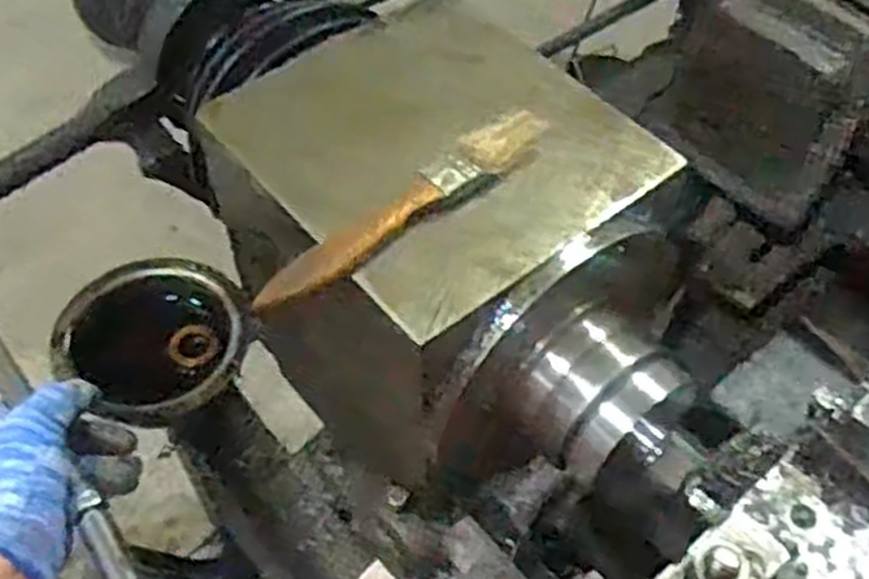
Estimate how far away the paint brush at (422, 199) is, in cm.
39.3
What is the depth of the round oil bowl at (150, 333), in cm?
65.6
